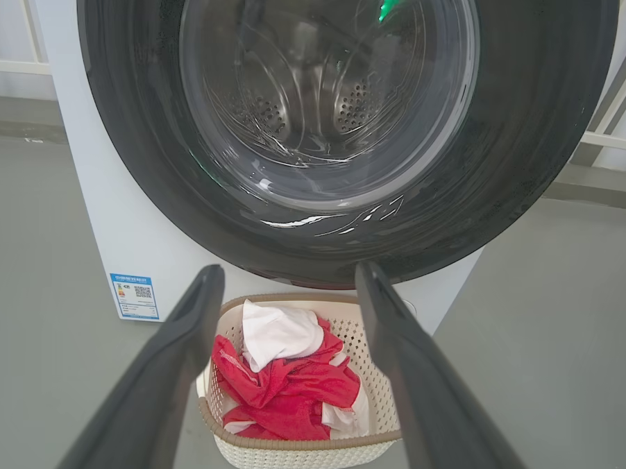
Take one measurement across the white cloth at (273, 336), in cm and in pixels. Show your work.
True size ≈ 12.2 cm
Endpoints: (243, 336), (323, 336)
Apparent size = 323 − 243 = 80 px
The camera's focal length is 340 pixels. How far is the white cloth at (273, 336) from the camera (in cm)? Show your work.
Depth = focal length × true size / apparent size = 340 × 12.2 / 80 = 51.9 cm
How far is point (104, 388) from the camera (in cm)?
51.8
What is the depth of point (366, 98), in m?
0.432
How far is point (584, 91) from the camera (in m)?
0.333
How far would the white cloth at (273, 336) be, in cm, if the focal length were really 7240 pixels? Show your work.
Depth = focal length × true size / apparent size = 7240 × 12.2 / 80 = 1104.1 cm
